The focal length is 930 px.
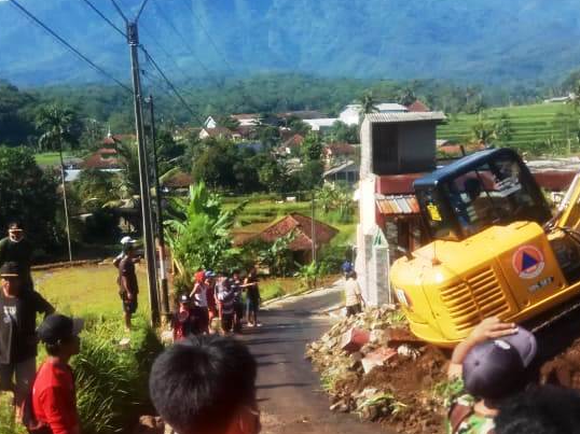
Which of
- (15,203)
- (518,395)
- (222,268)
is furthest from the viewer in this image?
(15,203)

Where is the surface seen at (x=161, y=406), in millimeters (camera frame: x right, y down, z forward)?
(-320, 471, 2291)

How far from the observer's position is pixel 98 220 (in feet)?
195

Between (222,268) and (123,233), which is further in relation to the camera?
(123,233)

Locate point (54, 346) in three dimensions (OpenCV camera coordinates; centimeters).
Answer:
(-119, 65, 465)

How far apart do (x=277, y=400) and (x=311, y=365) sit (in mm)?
2624

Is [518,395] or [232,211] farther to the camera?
[232,211]

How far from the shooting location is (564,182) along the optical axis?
67.2ft

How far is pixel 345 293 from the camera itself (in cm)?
2398

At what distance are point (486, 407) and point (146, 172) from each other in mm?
16442

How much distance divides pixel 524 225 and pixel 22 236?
213 inches

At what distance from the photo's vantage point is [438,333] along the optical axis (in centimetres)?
1035

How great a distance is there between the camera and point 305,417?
10884mm

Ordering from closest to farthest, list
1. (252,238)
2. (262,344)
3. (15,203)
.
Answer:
(262,344) → (252,238) → (15,203)

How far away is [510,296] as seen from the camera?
9.96m

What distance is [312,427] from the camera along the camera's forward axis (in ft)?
34.0

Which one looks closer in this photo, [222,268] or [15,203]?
[222,268]

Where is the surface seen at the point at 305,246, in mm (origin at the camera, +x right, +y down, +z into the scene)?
(732, 1385, 44042)

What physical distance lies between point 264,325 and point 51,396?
16.3m

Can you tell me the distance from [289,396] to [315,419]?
1380mm

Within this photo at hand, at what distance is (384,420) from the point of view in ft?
34.7

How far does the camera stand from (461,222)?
35.5ft

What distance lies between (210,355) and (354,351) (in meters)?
11.3
